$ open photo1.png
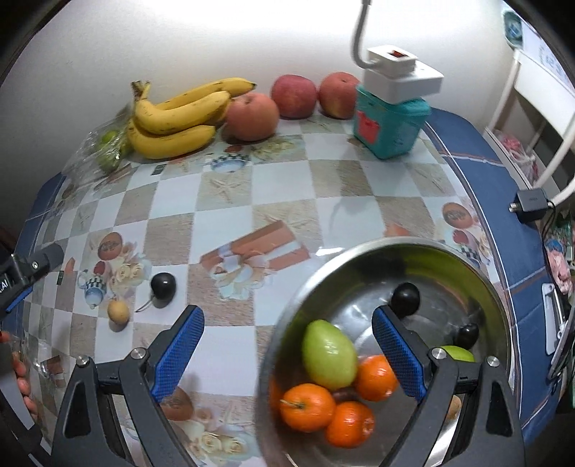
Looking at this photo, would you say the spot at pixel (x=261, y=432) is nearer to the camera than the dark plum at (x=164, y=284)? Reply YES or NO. YES
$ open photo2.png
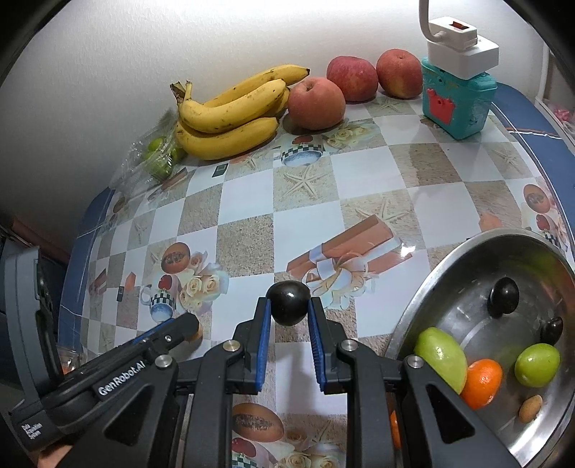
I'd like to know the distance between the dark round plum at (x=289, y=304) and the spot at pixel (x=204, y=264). Somewhere around 0.140 m.
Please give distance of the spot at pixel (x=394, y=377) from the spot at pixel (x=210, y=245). 0.215 m or so.
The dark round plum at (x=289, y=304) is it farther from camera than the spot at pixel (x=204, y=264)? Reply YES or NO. NO
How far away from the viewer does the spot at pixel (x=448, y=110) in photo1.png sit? Approximately 0.336 m.
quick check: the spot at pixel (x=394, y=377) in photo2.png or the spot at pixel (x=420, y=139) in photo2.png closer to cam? The spot at pixel (x=394, y=377) in photo2.png is closer to the camera.
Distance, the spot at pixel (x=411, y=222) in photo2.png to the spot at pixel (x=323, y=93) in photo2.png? Roughly 0.171 m in a straight line.
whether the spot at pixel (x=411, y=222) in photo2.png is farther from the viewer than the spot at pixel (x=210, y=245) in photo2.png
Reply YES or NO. NO
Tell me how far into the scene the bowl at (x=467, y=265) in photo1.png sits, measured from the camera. The bowl at (x=467, y=265) in photo1.png sits about 0.153 m away.
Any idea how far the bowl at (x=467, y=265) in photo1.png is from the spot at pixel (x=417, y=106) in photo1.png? It comes to 0.184 m.
